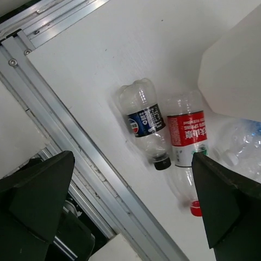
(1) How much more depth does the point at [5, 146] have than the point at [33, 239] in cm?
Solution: 25.3 cm
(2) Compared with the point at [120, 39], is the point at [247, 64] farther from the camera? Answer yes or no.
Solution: no
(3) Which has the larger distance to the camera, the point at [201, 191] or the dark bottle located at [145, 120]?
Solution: the dark bottle located at [145, 120]
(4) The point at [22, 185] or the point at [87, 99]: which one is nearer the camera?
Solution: the point at [22, 185]
